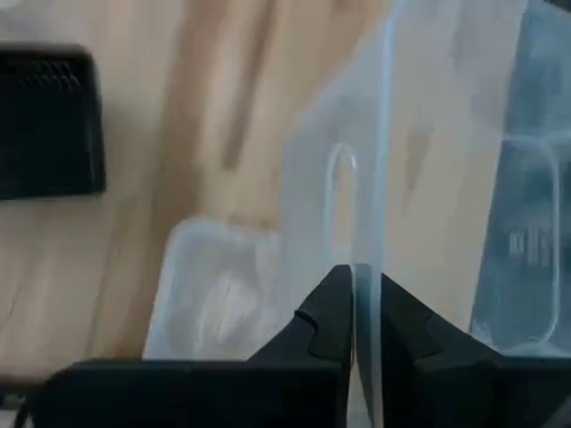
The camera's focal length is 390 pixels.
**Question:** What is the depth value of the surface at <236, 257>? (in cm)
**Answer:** About 39.8 cm.

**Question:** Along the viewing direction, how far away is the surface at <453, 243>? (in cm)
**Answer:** About 45.9 cm.

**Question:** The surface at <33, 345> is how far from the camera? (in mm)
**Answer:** About 353 mm.

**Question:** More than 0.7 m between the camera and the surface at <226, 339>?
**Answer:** No.

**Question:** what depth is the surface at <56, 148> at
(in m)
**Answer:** About 0.351 m.

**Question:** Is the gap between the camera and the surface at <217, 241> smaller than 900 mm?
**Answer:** Yes.

